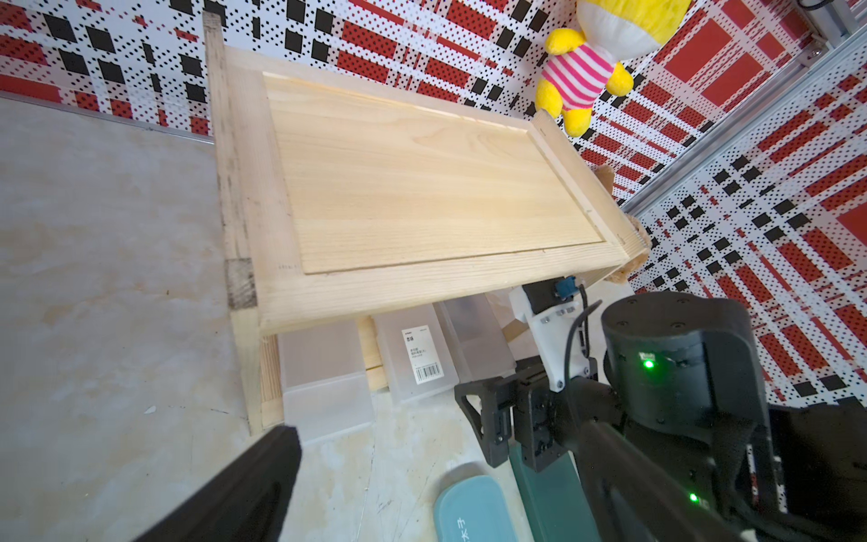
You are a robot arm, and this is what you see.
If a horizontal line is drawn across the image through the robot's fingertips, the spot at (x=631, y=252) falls above it.
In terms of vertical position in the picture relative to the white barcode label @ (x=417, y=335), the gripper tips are further down.
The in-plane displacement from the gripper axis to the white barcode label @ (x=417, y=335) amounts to 2.3 centimetres to the left and 12.5 centimetres down.
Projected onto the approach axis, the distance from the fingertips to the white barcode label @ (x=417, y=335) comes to 20.3 centimetres.
